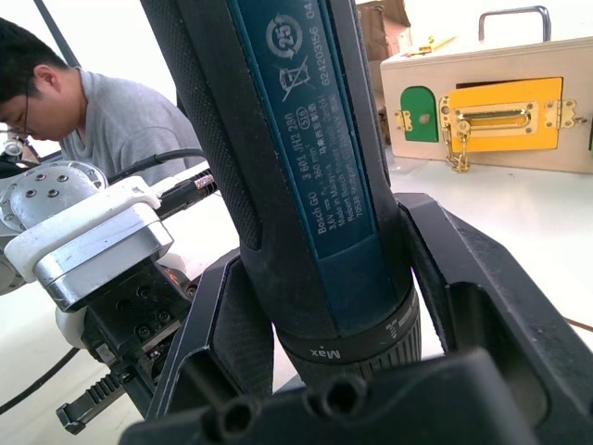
<question>Is distance camera to pixel (123, 92) smaller than 600 mm?
Options: Yes | No</question>
<answer>No</answer>
<question>please estimate depth for pixel (510, 120)
Options: 608 mm | 371 mm</question>
<answer>371 mm</answer>
<question>Give the depth of pixel (110, 146) relative to the camera.
Options: 817 mm | 379 mm</question>
<answer>817 mm</answer>
<question>What's the z-distance of pixel (351, 266) from the camera?
Options: 129 mm | 70 mm</question>
<answer>70 mm</answer>
<question>Estimate the distance between the camera and pixel (386, 319).
Options: 42 mm | 23 mm | 76 mm | 13 mm</question>
<answer>76 mm</answer>
<question>100 mm: is pixel (194, 360) farther than that from the camera?
Options: No | Yes</question>
<answer>No</answer>
